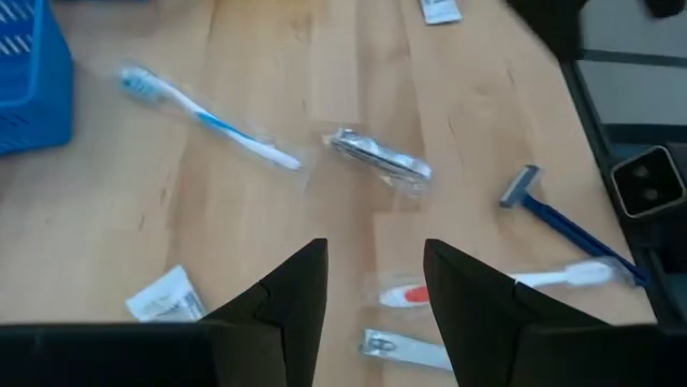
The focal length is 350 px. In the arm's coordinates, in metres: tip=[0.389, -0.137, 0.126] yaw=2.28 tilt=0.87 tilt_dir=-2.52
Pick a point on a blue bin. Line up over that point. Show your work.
Blue bin: pixel (37, 66)
Going straight down, the gripper lands at: (342, 326)
Offset right in the picture ≈ -0.195 m
Offset up in the picture ≈ 0.134 m
Picture right, in the arm's axes = (cos(yaw), sin(yaw)) = (cos(2.28), sin(2.28)) = (-0.651, 0.759)
Picture up, in the arm's axes = (-sin(yaw), cos(yaw)) = (-0.759, -0.651)
Move = offset right · picture right + offset up · picture up = -0.195 · (-0.651, 0.759) + 0.134 · (-0.759, -0.651) = (0.025, -0.235) m
Target = tip + move = (0.389, -0.137) + (0.025, -0.235) = (0.414, -0.372) m
Distance to move = √(0.025² + (-0.235)²) = 0.236 m
Lined up before moving (within 0.02 m)? 0.236 ≥ 0.02, so no
